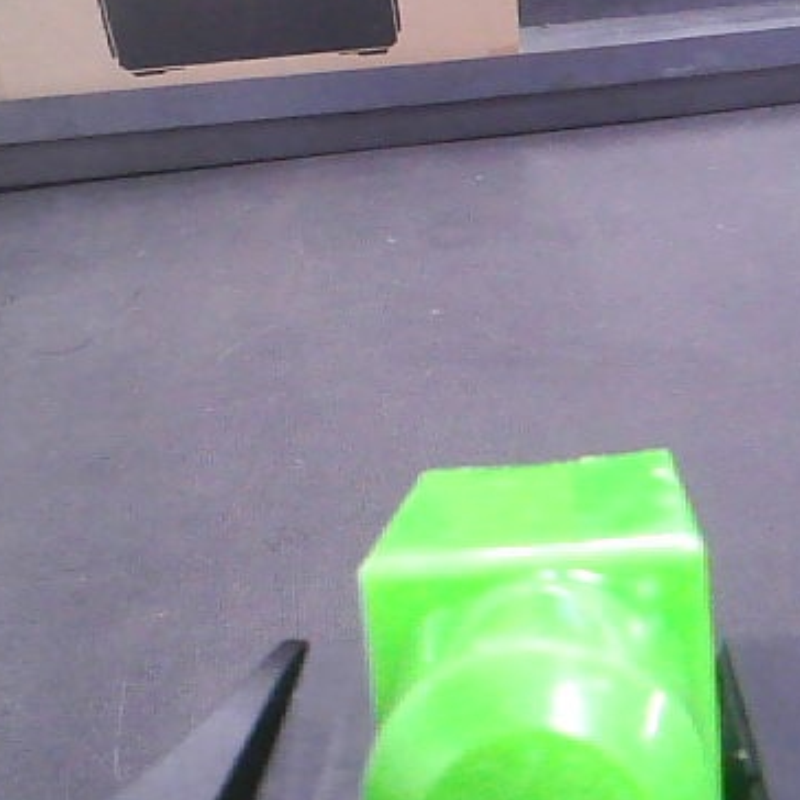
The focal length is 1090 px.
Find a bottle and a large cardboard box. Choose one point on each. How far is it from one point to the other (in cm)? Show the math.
Bottle: at (546, 792), depth ≈ 8.6 cm
Large cardboard box: at (67, 5), depth ≈ 90.8 cm
Difference in the image plane ≈ 53.1 cm
Depth difference = 90.8 - 8.6 = 82.2 cm
Distance = √(difference in the image plane² + depth difference²) = √(53.1² + 82.2²) = 97.9 cm
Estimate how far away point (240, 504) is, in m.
0.646
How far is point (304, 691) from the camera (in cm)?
10.9
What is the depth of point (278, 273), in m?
0.852
